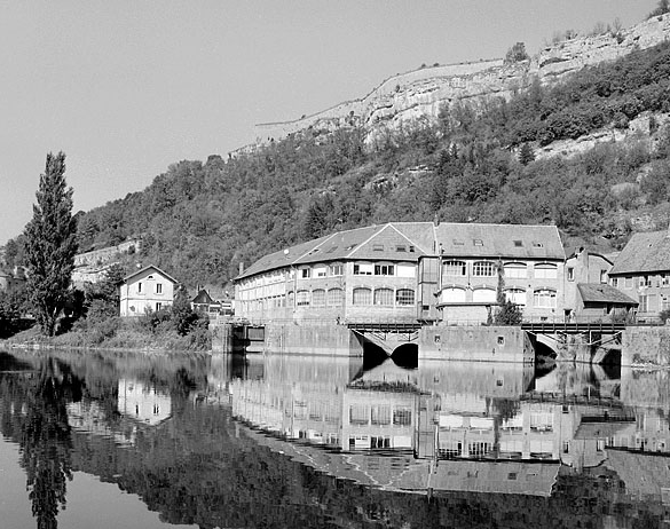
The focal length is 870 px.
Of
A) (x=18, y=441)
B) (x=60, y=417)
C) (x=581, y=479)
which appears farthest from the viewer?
(x=60, y=417)

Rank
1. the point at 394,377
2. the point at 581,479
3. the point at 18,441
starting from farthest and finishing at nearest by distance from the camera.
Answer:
the point at 394,377, the point at 18,441, the point at 581,479

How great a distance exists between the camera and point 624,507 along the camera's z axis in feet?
57.0

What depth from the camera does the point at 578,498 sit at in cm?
1795

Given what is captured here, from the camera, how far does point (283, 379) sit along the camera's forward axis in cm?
4662

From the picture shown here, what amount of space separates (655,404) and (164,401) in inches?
762

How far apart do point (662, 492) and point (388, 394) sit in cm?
1974

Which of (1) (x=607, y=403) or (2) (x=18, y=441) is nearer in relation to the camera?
(2) (x=18, y=441)

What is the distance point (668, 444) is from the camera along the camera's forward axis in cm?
2482

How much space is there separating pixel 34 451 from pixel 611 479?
45.8ft

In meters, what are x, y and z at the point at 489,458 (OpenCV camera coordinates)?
(3.92, 4.92, 22.23)

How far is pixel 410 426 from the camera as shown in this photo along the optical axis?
27.9 meters

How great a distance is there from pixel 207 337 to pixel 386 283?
17.2 meters

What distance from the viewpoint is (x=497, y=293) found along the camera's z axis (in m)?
64.4

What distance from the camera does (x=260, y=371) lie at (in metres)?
53.7

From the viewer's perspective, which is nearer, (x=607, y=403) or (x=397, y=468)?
(x=397, y=468)

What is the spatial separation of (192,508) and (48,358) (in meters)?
47.7

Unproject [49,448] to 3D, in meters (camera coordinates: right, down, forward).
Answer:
(-7.36, 4.75, 22.51)

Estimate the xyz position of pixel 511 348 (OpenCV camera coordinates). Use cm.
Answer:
(1131, 540, 5619)

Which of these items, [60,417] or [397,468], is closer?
[397,468]

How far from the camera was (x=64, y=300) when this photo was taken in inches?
3049

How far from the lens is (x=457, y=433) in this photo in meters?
26.4

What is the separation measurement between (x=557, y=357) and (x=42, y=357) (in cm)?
3616
